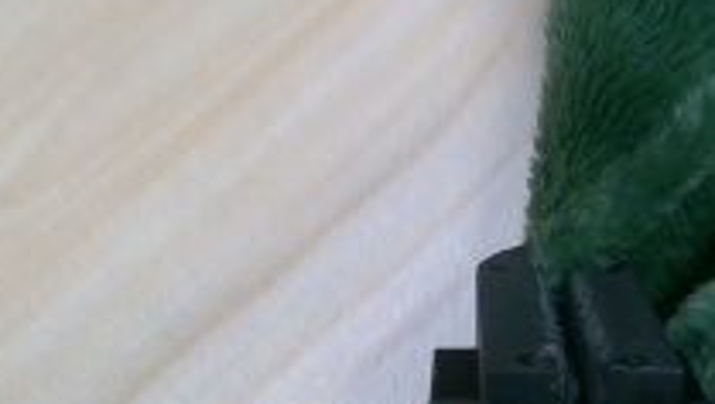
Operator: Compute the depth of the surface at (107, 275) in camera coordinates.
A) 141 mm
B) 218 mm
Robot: A) 141 mm
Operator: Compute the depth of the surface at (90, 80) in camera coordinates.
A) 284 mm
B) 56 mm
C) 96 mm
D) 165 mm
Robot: D) 165 mm
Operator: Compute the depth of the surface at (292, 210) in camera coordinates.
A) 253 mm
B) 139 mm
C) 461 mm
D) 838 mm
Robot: B) 139 mm
